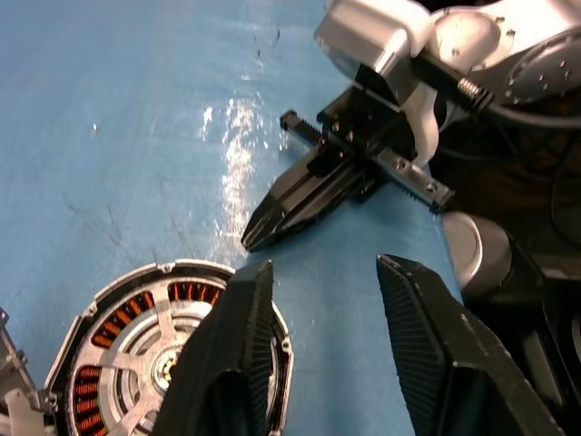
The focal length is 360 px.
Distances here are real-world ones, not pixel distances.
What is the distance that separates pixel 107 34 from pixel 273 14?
0.15 m

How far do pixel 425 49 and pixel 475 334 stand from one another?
0.394 ft

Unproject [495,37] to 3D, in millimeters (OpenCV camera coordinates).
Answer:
(123, -110, 211)

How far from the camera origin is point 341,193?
7.95 inches

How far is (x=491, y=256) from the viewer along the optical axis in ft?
1.10

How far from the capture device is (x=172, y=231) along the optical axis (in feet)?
0.68

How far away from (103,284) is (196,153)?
0.331ft

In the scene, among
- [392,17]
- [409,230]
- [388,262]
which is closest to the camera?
[388,262]

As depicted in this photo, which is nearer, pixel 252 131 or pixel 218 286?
pixel 218 286

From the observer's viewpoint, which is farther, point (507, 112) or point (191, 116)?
point (191, 116)

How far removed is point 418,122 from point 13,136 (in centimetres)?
24.5

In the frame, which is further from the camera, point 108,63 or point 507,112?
point 108,63

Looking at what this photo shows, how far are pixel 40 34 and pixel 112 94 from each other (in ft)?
0.31

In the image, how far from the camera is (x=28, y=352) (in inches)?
6.55

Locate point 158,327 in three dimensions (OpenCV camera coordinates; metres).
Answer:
(-0.058, 0.047, 0.153)

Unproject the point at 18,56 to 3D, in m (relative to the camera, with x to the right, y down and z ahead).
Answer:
(-0.204, -0.123, 0.260)

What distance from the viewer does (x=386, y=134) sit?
0.18m

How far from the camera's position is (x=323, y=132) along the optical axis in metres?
0.20

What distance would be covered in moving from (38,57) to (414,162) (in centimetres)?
28.2

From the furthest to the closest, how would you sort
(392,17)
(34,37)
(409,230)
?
(34,37)
(409,230)
(392,17)

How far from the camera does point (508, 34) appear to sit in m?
0.21

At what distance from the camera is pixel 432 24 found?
0.453ft

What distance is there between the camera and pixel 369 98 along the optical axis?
193mm
